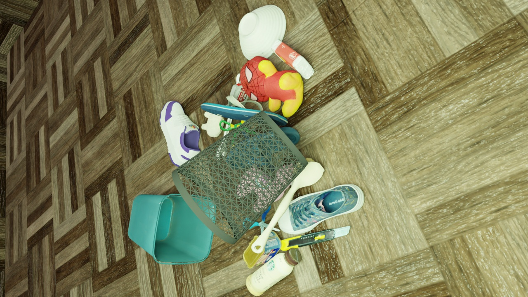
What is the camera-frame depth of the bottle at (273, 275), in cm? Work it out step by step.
Edges: (248, 290), (299, 251)
Physical size across the line of sight ~ 16.2 cm
Size in the image = sqrt((299 - 248)**2 + (290 - 251)**2) = 64 px
Focal length ~ 380 px
Depth = focal length * physical size / size in the image = 380 * 16.2 / 64 = 96.2 cm
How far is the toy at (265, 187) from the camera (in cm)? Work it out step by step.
Edges: (292, 164), (252, 208)
Physical size across the line of sight ~ 15.5 cm
Size in the image = sqrt((292 - 252)**2 + (208 - 164)**2) = 59 px
Depth = focal length * physical size / size in the image = 380 * 15.5 / 59 = 99.8 cm
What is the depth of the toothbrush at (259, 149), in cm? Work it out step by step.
Edges: (260, 133), (260, 168)
Physical size across the line of sight ~ 10.2 cm
Size in the image = 168 - 133 = 35 px
Depth = focal length * physical size / size in the image = 380 * 10.2 / 35 = 110.7 cm
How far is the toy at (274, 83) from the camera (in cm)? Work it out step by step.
Edges: (238, 74), (302, 102)
Physical size across the line of sight ~ 18.9 cm
Size in the image = sqrt((302 - 238)**2 + (102 - 74)**2) = 70 px
Depth = focal length * physical size / size in the image = 380 * 18.9 / 70 = 102.6 cm
